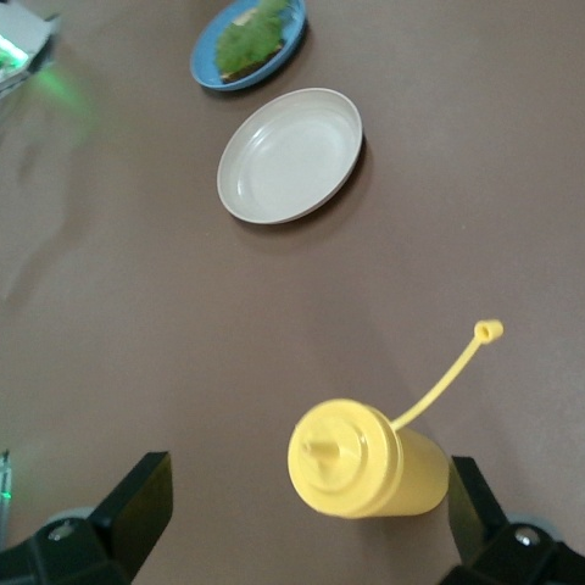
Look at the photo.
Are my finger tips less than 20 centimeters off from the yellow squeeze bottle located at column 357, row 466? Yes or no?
Yes
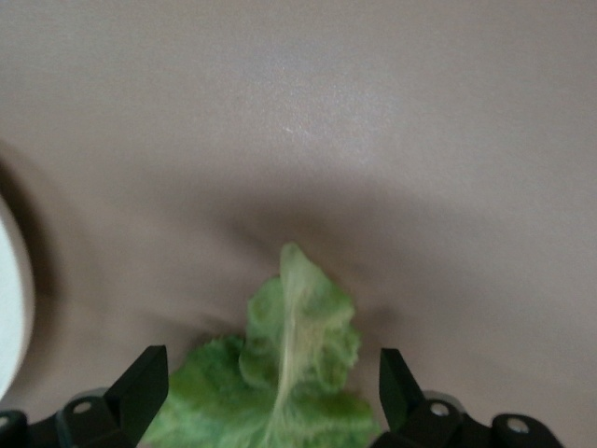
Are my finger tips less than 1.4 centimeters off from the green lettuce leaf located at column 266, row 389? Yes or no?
No
